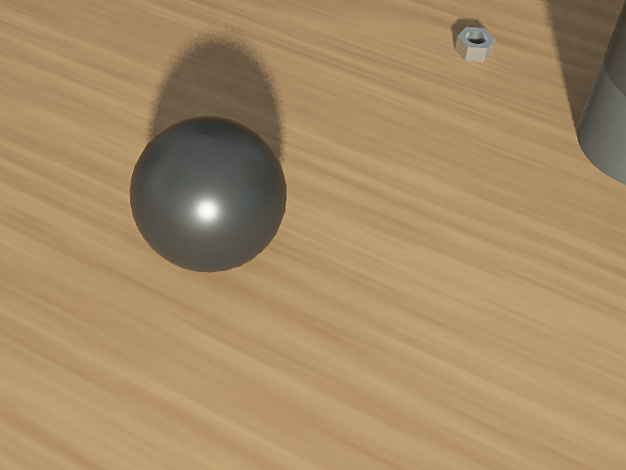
Estimate the nut's real width, not how big it looks in the image.
=> About 1.7 cm
How wide must the gripper open to fit around the ball?
=> About 5.5 cm
Camera distance of the nut?
=> About 39.4 cm
Can you tell how far the ball is from the camera?
=> About 27.0 cm
